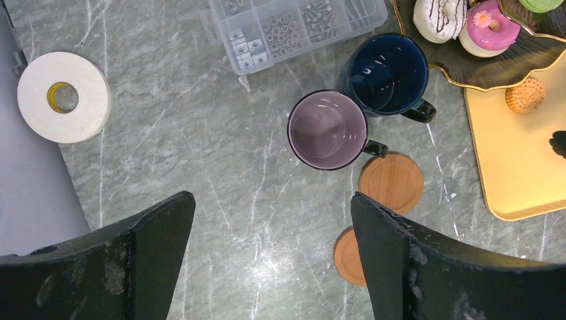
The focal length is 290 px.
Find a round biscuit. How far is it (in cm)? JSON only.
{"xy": [524, 95], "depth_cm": 38.6}
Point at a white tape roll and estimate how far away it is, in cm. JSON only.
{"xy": [87, 100], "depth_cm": 38.5}
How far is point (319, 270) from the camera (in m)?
0.418
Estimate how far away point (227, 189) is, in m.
0.407
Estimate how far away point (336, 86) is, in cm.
39.4
